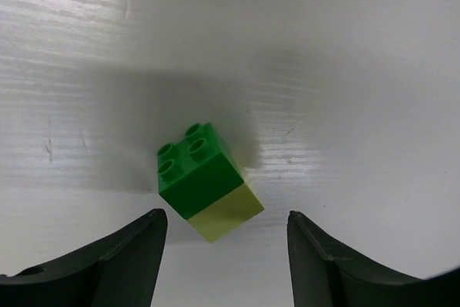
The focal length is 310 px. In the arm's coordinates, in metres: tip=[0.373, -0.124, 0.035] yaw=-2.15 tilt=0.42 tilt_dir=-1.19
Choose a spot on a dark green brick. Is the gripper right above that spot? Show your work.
Dark green brick: at (198, 169)
Where the gripper would land: (221, 217)
Gap right in the image ≈ -0.011 m
Gap up in the image ≈ 0.033 m
Image right, in the arm's axes = (cos(yaw), sin(yaw)) = (cos(-2.15), sin(-2.15)) = (-0.547, -0.837)
Image up, in the arm's axes = (-sin(yaw), cos(yaw)) = (0.837, -0.547)
Move = gap right * image right + gap up * image up = -0.011 * (-0.547, -0.837) + 0.033 * (0.837, -0.547) = (0.034, -0.009) m
Goal = tip + move = (0.373, -0.124) + (0.034, -0.009) = (0.407, -0.133) m
Length of the move = sqrt(0.034^2 + (-0.009)^2) = 0.035 m
Lined up (within 0.02 m)? 0.035 >= 0.02, so no
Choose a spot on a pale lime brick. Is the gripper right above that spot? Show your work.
Pale lime brick: at (226, 212)
Where the gripper would land: (221, 217)
Gap right in the image ≈ 0.001 m
Gap up in the image ≈ 0.010 m
Image right, in the arm's axes = (cos(yaw), sin(yaw)) = (cos(-2.15), sin(-2.15)) = (-0.547, -0.837)
Image up, in the arm's axes = (-sin(yaw), cos(yaw)) = (0.837, -0.547)
Move = gap right * image right + gap up * image up = 0.001 * (-0.547, -0.837) + 0.010 * (0.837, -0.547) = (0.008, -0.006) m
Goal = tip + move = (0.373, -0.124) + (0.008, -0.006) = (0.381, -0.130) m
Length of the move = sqrt(0.008^2 + (-0.006)^2) = 0.010 m
Lined up (within 0.02 m)? 0.010 < 0.02, so yes
